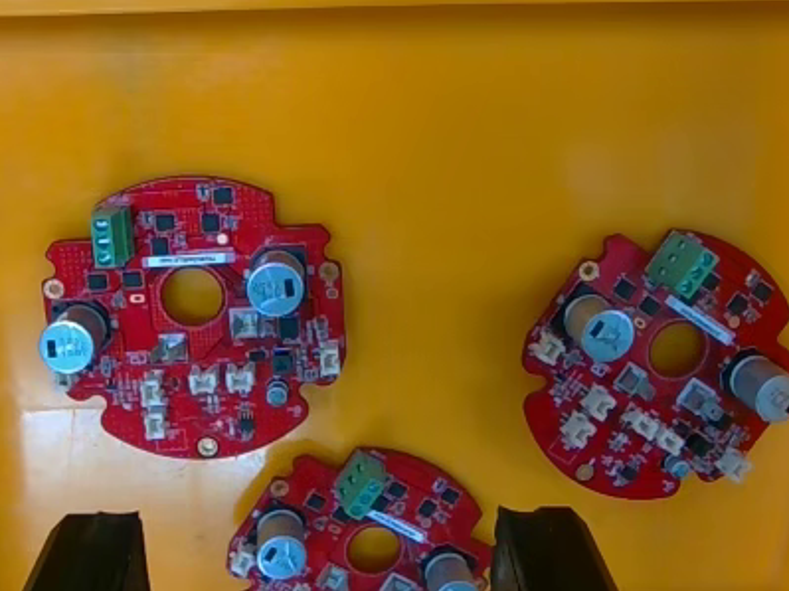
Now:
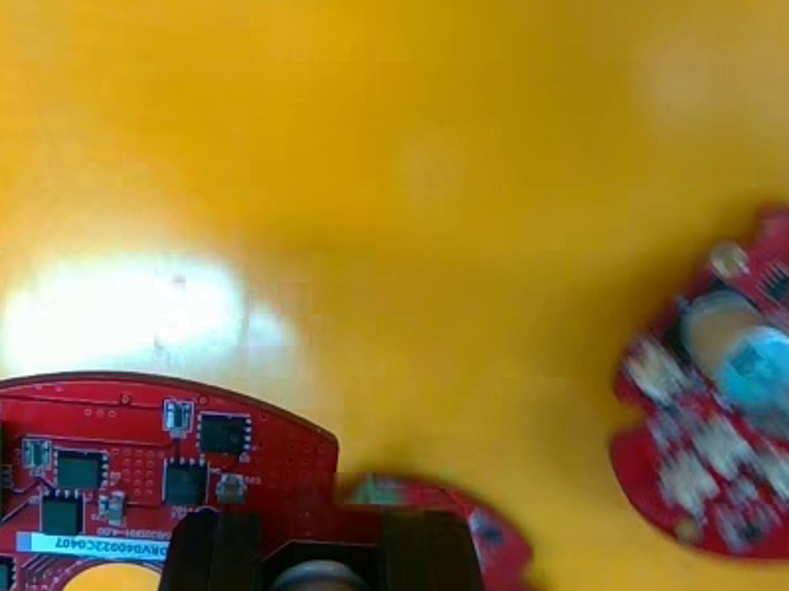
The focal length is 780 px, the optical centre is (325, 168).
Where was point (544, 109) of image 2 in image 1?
[464, 176]
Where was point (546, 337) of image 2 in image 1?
[477, 333]
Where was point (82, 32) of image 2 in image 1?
[174, 132]
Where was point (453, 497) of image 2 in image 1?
[420, 465]
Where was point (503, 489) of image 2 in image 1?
[455, 456]
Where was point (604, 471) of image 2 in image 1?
[525, 438]
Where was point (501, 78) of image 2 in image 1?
[436, 156]
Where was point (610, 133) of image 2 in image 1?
[506, 190]
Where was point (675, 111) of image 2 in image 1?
[545, 175]
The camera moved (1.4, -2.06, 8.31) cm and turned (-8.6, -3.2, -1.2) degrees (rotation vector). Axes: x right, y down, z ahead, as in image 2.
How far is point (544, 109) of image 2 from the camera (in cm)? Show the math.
In image 1: (464, 176)
Lens distortion: small
Corrected for the turn = (464, 176) rotated by (8.6, 3.2, 1.2) degrees = (512, 61)
Parallax in y = 61 - 109 = -48 px
Pixels from centre = 61 - 168 = -107 px
Depth = (focal length × move down - pixels from centre × move ahead) / parallax = (780 × (-2.06) - (-107) × 8.31) / (-48) = (-1606.8 - (-889.17)) / (-48) = -717.63 / (-48) = 15.0 cm
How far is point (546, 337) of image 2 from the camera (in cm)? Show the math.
In image 1: (477, 333)
Lens distortion: small
Corrected for the turn = (477, 333) rotated by (8.6, 3.2, 1.2) degrees = (517, 218)
Parallax in y = 218 - 337 = -119 px
Pixels from centre = 218 - 168 = 50 px
Depth = (focal length × move down - pixels from centre × move ahead) / parallax = (780 × (-2.06) - 50 × 8.31) / (-119) = (-1606.8 - 415.5) / (-119) = -2022.3 / (-119) = 17.0 cm
